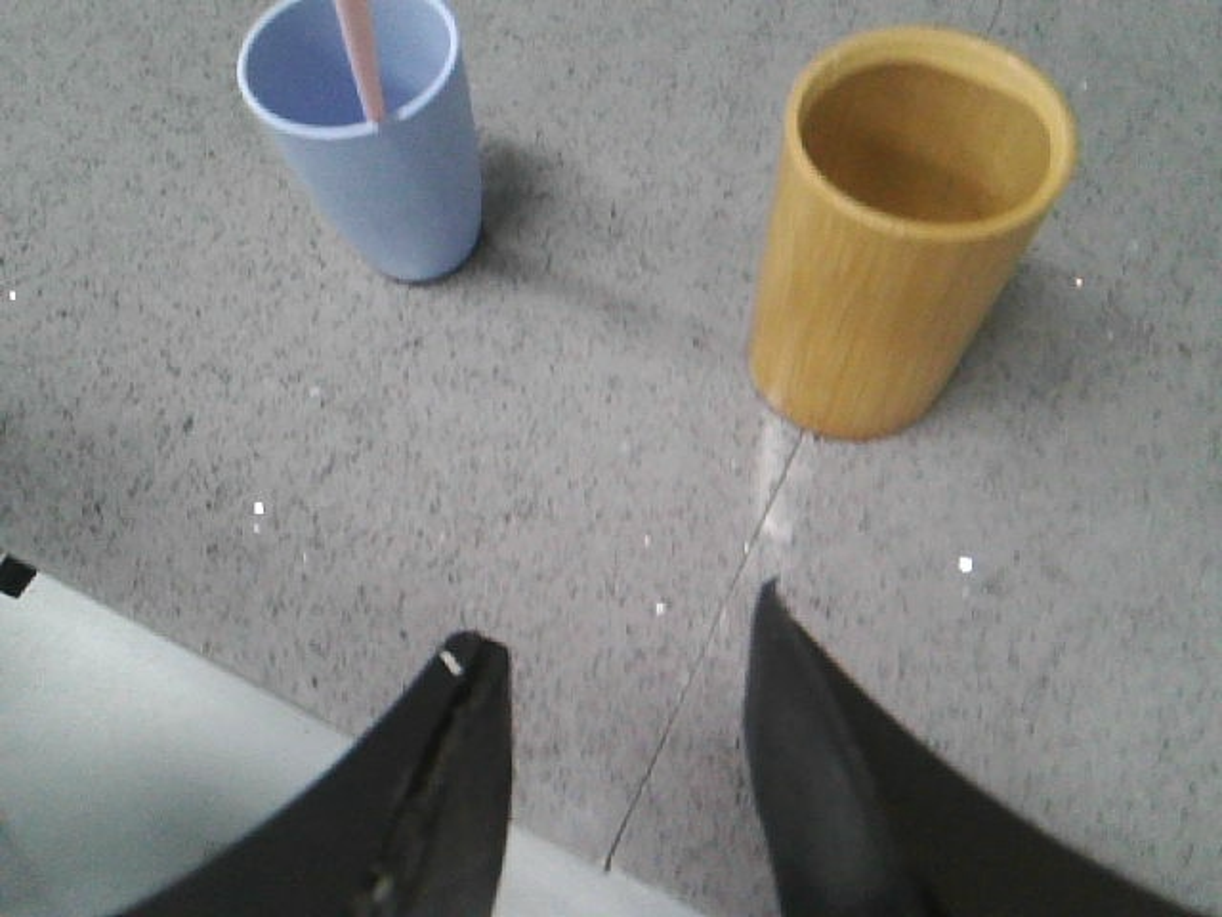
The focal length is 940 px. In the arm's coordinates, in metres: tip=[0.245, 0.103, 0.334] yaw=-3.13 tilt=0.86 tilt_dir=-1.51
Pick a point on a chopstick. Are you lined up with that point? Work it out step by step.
Chopstick: pixel (358, 54)
Going straight down, the gripper lands at: (672, 859)
Error right in the image ≈ -0.073 m
Error up in the image ≈ 0.189 m
Image right, in the arm's axes = (cos(yaw), sin(yaw)) = (cos(-3.13), sin(-3.13)) = (-1.000, -0.012)
Image up, in the arm's axes = (-sin(yaw), cos(yaw)) = (0.012, -1.000)
Move = error right × image right + error up × image up = -0.073 × (-1.000, -0.012) + 0.189 × (0.012, -1.000) = (0.075, -0.188) m
New position = tip + move = (0.245, 0.103) + (0.075, -0.188) = (0.320, -0.085) m
Distance to move = √(0.075² + (-0.188)²) = 0.202 m
Lined up (within 0.02 m)? 0.202 ≥ 0.02, so no
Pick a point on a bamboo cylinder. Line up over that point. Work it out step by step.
Bamboo cylinder: pixel (907, 228)
Going straight down, the gripper lands at: (672, 859)
Error right in the image ≈ 0.074 m
Error up in the image ≈ 0.144 m
Image right, in the arm's axes = (cos(yaw), sin(yaw)) = (cos(-3.13), sin(-3.13)) = (-1.000, -0.012)
Image up, in the arm's axes = (-sin(yaw), cos(yaw)) = (0.012, -1.000)
Move = error right × image right + error up × image up = 0.074 × (-1.000, -0.012) + 0.144 × (0.012, -1.000) = (-0.072, -0.145) m
New position = tip + move = (0.245, 0.103) + (-0.072, -0.145) = (0.173, -0.042) m
Distance to move = √((-0.072)² + (-0.145)²) = 0.162 m
Already lined up (within 0.02 m)? 0.162 ≥ 0.02, so no
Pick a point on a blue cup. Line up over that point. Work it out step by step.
Blue cup: pixel (367, 144)
Going straight down, the gripper lands at: (672, 859)
Error right in the image ≈ -0.091 m
Error up in the image ≈ 0.214 m
Image right, in the arm's axes = (cos(yaw), sin(yaw)) = (cos(-3.13), sin(-3.13)) = (-1.000, -0.012)
Image up, in the arm's axes = (-sin(yaw), cos(yaw)) = (0.012, -1.000)
Move = error right × image right + error up × image up = -0.091 × (-1.000, -0.012) + 0.214 × (0.012, -1.000) = (0.094, -0.213) m
New position = tip + move = (0.245, 0.103) + (0.094, -0.213) = (0.339, -0.110) m
Distance to move = √(0.094² + (-0.213)²) = 0.233 m
Already lined up (within 0.02 m)? 0.233 ≥ 0.02, so no
